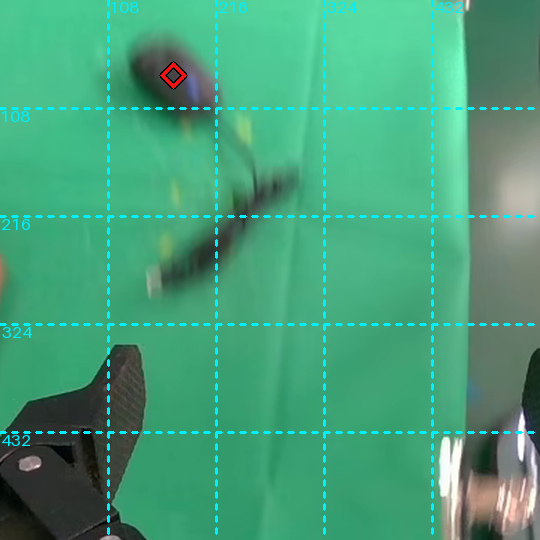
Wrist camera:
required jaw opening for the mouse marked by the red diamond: 5.8 centimetres.
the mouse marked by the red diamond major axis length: 9.3 centimetres.
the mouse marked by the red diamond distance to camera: 58.1 centimetres.
